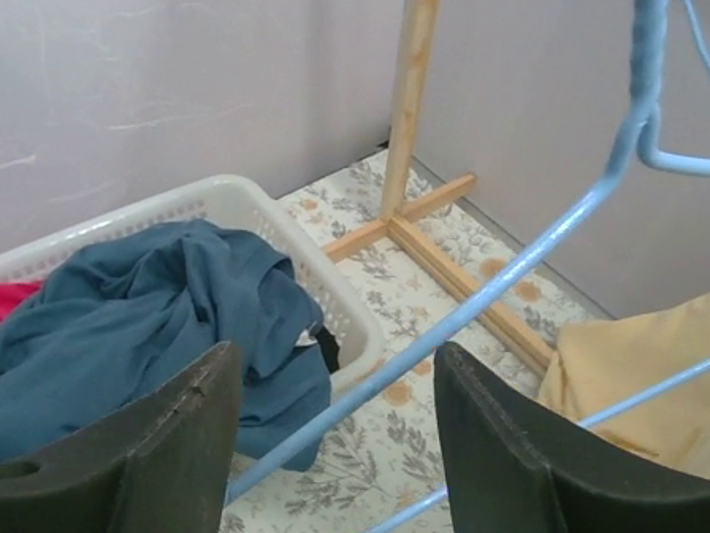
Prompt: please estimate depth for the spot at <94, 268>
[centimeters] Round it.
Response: 50 cm

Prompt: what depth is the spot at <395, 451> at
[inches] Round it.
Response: 22 in

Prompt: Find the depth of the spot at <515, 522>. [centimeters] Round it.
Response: 8 cm

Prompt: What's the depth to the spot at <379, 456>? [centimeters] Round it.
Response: 55 cm

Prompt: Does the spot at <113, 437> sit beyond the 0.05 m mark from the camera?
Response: yes

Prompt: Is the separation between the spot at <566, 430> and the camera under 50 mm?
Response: no

